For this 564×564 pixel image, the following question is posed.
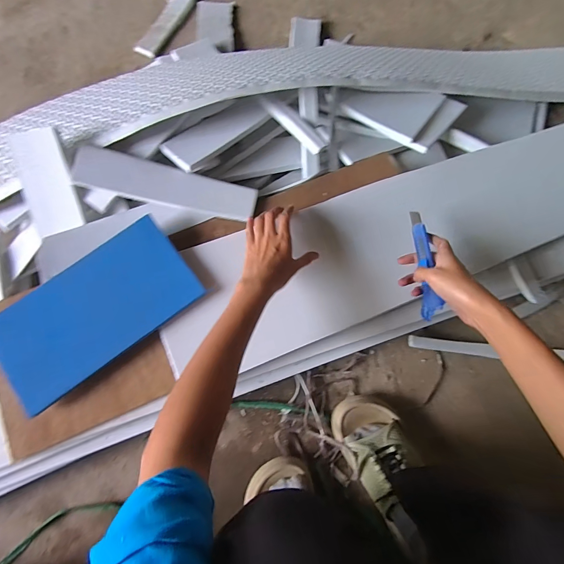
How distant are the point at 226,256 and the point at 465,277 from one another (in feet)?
1.079

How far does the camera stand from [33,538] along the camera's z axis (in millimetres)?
501

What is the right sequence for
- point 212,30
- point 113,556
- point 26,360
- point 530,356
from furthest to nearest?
point 212,30
point 26,360
point 530,356
point 113,556

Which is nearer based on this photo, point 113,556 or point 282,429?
point 113,556

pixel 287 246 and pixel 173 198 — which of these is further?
pixel 173 198

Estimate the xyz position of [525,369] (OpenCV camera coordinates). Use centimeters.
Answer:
(23.7, 8.4, 35.1)

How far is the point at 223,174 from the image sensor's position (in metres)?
0.617

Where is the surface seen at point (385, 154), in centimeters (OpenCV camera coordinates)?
(17.9, -22.3, 58.6)

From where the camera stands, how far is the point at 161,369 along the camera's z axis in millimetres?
492

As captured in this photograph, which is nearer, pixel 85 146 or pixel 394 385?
pixel 85 146

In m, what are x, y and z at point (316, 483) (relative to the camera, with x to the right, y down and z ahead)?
(0.051, 0.306, 0.540)

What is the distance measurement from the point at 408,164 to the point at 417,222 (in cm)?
21.5

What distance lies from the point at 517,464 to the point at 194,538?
520 millimetres

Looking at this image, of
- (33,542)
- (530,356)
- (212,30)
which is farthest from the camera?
(212,30)

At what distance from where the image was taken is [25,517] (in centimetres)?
51.3

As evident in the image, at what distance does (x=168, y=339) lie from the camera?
0.491m

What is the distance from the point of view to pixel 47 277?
19.31 inches

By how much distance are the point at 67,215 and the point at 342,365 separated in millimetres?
517

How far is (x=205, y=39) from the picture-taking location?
0.681 meters

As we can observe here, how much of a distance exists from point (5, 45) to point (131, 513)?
98.4cm

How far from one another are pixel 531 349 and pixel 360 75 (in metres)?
0.471

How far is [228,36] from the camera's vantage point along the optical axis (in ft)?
2.281

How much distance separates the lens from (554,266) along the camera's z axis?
23.02 inches
